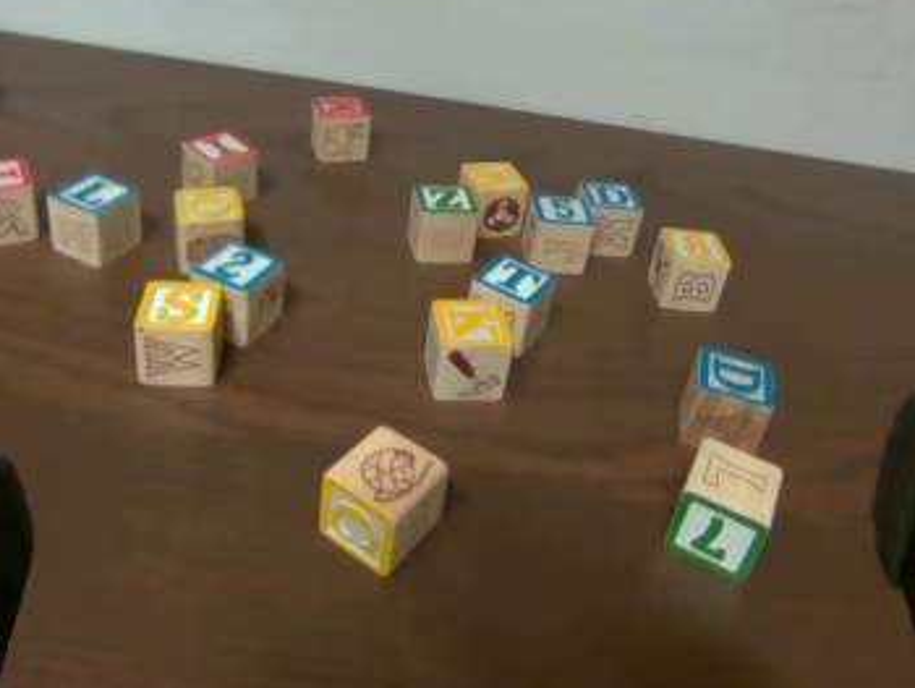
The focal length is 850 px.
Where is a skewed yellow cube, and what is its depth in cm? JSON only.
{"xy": [176, 328], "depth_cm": 32.2}
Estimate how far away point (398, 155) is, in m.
0.537
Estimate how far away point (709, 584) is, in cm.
28.9
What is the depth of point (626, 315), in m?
0.419
